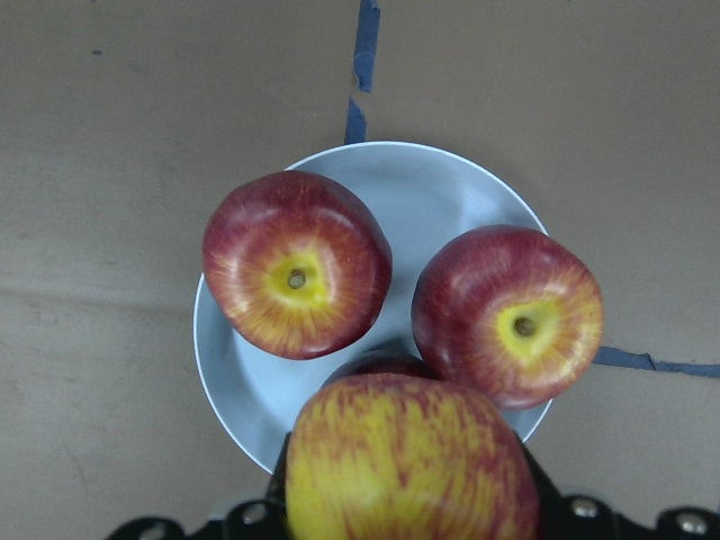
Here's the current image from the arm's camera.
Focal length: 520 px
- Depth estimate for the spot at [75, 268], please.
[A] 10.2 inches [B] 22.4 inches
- [A] 10.2 inches
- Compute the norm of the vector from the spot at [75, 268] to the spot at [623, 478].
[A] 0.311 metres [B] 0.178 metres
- [A] 0.311 metres
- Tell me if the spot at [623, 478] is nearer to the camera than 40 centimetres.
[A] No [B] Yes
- [B] Yes
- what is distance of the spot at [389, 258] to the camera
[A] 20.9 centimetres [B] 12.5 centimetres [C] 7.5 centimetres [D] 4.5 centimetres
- [A] 20.9 centimetres
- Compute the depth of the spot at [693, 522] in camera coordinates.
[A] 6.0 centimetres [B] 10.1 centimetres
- [B] 10.1 centimetres
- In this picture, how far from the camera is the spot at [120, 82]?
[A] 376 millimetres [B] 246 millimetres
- [B] 246 millimetres
